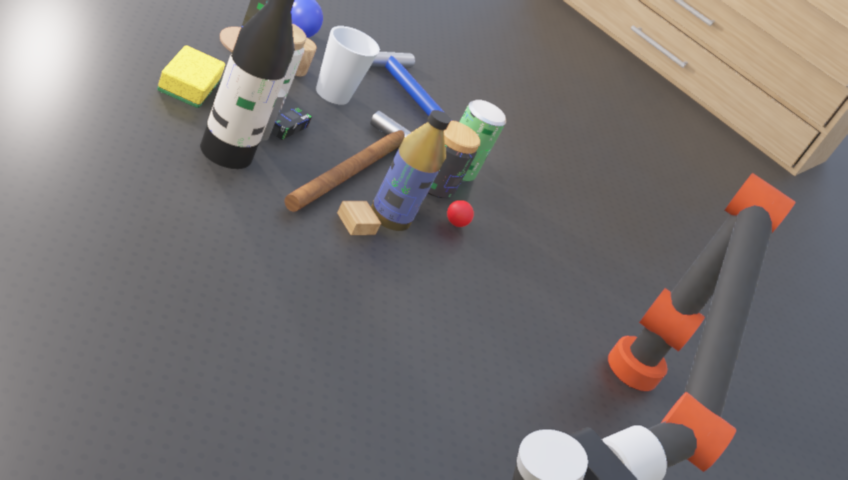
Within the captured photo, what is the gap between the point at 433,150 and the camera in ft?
4.313

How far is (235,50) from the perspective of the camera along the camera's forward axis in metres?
1.250

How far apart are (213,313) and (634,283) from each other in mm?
737

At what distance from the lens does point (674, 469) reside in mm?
1235

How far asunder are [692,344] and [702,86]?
1.026 m

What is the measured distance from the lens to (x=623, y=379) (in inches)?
52.28

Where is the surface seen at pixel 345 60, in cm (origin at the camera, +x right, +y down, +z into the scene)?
(-12.6, -28.8, 154.0)

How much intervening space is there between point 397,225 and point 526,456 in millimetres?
531

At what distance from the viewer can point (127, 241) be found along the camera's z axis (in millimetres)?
1137

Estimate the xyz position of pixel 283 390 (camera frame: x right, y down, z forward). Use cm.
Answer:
(-15.5, 16.6, 105.9)

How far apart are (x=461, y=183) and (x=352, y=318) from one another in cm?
44.3

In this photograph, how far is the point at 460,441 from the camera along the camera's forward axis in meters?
1.113

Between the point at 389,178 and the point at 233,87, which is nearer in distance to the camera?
the point at 233,87

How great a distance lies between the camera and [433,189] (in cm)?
148.9

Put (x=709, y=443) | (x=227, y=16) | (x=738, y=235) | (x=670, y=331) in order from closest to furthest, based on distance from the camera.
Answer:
1. (x=709, y=443)
2. (x=738, y=235)
3. (x=670, y=331)
4. (x=227, y=16)

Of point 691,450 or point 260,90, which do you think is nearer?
point 691,450

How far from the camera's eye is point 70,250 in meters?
1.087
